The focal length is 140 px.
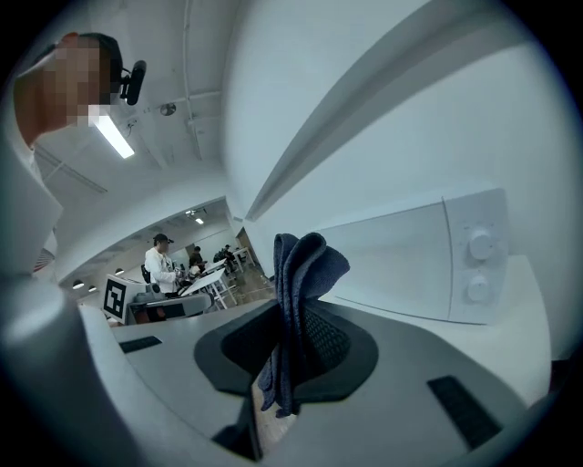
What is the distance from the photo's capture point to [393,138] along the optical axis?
41.1 cm

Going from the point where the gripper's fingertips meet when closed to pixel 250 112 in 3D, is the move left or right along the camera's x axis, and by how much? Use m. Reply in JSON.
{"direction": "left", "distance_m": 0.332}

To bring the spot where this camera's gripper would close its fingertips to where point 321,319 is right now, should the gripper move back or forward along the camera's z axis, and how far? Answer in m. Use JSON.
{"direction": "back", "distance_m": 0.038}

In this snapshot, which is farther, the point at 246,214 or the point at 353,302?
the point at 246,214

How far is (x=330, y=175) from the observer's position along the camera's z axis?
2.580ft

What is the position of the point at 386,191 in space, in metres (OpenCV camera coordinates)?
(0.434, -0.184, 0.539)

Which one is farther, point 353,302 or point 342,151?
point 342,151

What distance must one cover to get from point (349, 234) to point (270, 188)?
133.4 centimetres

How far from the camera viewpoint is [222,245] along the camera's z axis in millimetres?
4855

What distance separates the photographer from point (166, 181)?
87.09 inches

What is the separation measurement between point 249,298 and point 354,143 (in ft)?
9.561

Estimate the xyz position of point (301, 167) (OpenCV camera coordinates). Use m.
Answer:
(0.081, -0.481, 0.973)

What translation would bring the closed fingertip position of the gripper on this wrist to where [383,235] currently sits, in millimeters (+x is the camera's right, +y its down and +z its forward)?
(181, -45, 124)

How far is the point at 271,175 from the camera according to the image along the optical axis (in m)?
1.124

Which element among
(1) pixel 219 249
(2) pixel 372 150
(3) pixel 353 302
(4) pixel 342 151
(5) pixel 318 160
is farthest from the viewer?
(1) pixel 219 249

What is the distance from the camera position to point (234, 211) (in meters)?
2.793

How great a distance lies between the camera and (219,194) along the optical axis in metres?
2.716

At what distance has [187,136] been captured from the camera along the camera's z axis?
1918 mm

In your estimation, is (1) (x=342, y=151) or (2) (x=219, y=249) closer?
(1) (x=342, y=151)

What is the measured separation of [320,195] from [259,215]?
5.253 ft

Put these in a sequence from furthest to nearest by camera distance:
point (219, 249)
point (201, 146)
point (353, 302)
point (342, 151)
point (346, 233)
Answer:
point (219, 249) → point (201, 146) → point (342, 151) → point (353, 302) → point (346, 233)

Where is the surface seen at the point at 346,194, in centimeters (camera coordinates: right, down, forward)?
(31.9, -21.2, 74.6)

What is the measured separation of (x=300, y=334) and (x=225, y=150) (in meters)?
2.732

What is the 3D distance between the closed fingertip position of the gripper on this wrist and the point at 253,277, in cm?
385.7

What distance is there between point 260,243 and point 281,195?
170.7cm

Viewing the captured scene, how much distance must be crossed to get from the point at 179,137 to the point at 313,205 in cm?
284.2

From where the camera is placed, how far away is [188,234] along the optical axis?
429.3 cm
